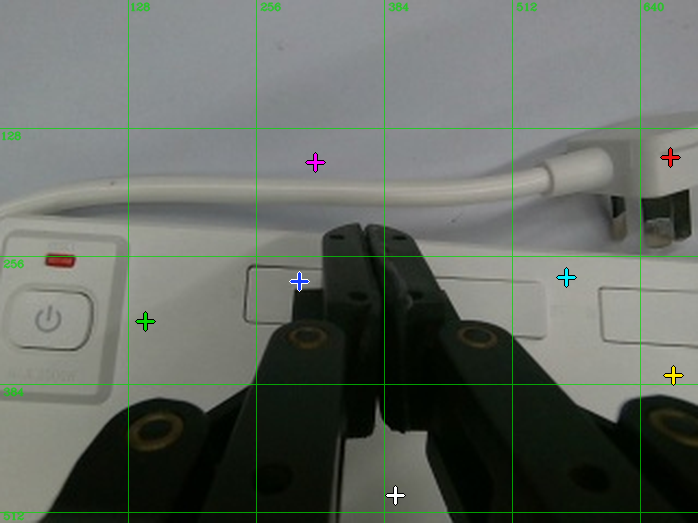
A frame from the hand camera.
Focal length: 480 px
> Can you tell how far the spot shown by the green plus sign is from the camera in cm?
about 11.0 centimetres
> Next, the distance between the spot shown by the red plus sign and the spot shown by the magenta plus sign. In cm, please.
about 9.7 centimetres
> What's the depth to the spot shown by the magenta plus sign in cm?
about 15.1 centimetres
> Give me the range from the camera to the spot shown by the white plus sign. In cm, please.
about 10.9 centimetres
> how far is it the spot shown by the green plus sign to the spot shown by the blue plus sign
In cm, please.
about 3.8 centimetres
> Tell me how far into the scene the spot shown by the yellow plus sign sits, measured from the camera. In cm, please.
about 12.2 centimetres
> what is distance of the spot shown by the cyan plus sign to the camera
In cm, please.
about 12.4 centimetres
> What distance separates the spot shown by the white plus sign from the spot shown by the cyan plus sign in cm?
about 6.9 centimetres
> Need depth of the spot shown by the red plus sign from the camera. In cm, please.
about 12.4 centimetres
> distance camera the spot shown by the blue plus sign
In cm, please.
about 11.5 centimetres
